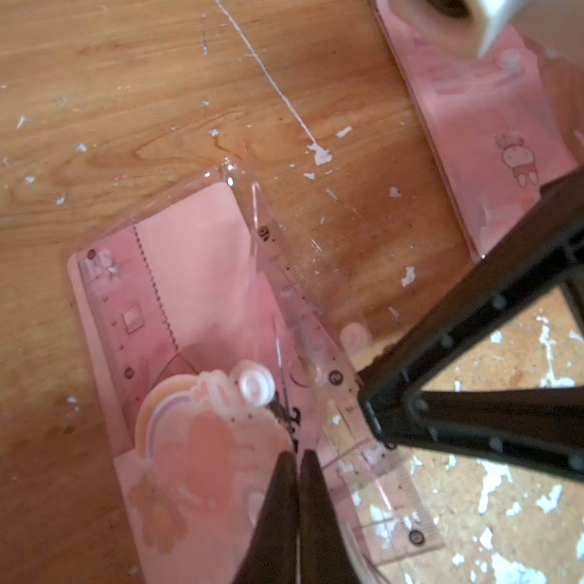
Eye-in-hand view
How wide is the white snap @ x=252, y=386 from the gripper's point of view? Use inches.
Looks like 0.5 inches.

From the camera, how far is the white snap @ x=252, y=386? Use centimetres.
12.5 centimetres, roughly.

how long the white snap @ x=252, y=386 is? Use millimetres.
I'd put the white snap @ x=252, y=386 at 19 millimetres.

